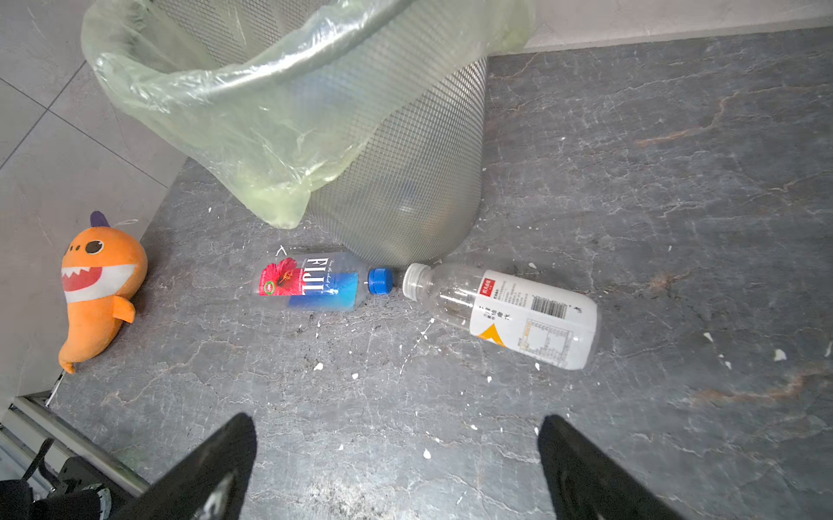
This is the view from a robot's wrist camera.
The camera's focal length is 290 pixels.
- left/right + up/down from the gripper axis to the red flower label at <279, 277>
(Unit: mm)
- The sideways and vertical offset from the gripper's axis to the red flower label at <279, 277> is 153 mm to the left and 89 mm down.
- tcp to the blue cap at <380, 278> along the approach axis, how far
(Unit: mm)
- The blue cap at <380, 278>: 234 mm.
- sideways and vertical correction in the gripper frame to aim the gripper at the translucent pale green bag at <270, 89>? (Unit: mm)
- The alignment correction needed for the translucent pale green bag at <270, 89> in the gripper's frame is 59 mm to the left and 93 mm up.
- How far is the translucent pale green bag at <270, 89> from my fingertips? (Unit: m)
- The fingertips are 0.138 m from the translucent pale green bag at <270, 89>.
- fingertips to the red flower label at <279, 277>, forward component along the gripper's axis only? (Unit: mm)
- 247 mm along the approach axis.
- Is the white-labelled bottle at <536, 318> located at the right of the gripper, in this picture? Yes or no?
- Yes
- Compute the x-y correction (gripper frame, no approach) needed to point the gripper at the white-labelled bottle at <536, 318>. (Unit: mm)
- To line the gripper up with the white-labelled bottle at <536, 318> in its own frame, it should move 118 mm to the right and 71 mm down.
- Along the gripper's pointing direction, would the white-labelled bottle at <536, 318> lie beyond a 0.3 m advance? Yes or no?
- No
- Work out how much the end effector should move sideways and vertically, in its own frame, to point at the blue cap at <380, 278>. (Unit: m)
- The in-plane displacement from the gripper axis to the blue cap at <380, 278> amounts to 0.028 m to the left and 0.083 m down.
